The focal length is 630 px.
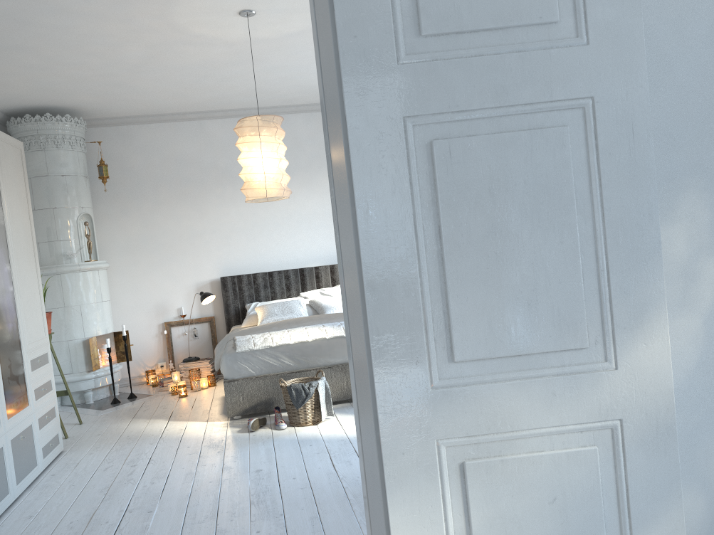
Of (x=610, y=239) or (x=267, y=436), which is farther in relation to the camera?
(x=267, y=436)

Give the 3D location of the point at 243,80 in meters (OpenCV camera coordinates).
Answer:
(-1.03, -1.69, 5.74)

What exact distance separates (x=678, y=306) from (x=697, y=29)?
700 millimetres

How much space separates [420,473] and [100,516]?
2.41m

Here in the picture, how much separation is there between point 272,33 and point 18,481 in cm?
337

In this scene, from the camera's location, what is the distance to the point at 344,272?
1.67 m

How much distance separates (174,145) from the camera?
22.2 ft

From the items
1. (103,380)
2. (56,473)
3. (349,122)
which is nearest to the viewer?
(349,122)

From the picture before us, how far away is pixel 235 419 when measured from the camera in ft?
15.8

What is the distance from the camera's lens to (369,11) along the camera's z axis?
137 cm

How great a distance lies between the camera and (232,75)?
18.2 feet

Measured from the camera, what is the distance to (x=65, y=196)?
19.5 ft

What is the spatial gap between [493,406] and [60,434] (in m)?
3.95

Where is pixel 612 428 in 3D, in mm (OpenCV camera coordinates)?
(575, 363, 1416)

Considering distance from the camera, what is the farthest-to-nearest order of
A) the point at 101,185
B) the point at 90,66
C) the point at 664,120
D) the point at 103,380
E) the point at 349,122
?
the point at 101,185, the point at 103,380, the point at 90,66, the point at 664,120, the point at 349,122

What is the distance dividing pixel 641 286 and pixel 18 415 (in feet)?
11.8

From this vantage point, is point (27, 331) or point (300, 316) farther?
point (300, 316)

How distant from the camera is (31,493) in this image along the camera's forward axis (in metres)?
3.63

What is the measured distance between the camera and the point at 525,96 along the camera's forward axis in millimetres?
1383

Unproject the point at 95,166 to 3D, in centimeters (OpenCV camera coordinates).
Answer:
(-274, -106, 664)

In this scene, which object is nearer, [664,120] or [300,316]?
[664,120]

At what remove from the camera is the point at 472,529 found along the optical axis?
1411 millimetres

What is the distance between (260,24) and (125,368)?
4.03 m
